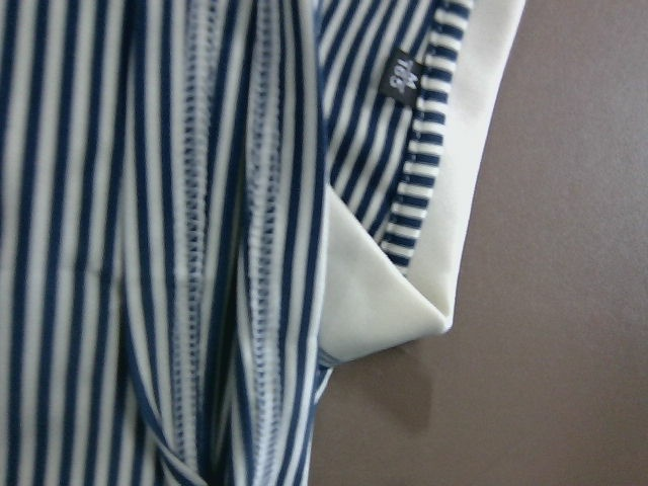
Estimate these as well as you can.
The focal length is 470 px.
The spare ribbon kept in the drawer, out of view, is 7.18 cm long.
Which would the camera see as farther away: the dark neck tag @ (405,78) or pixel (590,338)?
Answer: Pixel (590,338)
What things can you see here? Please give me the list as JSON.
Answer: ["striped garment", "cream-coloured trim", "small dark size label", "brownish-grey surface"]
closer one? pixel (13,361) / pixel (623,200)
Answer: Pixel (13,361)
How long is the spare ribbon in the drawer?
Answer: 7.18 cm
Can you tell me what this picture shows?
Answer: A close-up of a navy and white striped garment with cream-coloured trim and a small dark size label, lying folded on a plain brownish-grey surface.
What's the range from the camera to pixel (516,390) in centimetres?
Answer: 18.1 cm
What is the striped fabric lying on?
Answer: A plain brownish-grey surface
